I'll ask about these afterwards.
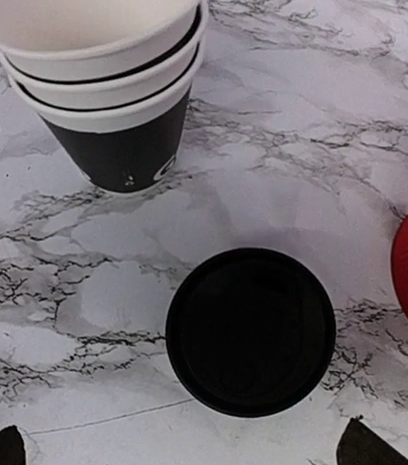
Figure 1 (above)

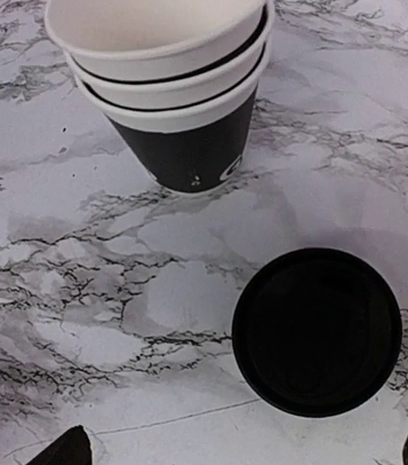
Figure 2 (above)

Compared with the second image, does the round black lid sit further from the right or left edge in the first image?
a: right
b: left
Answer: a: right
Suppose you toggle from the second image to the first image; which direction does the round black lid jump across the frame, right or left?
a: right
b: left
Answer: b: left
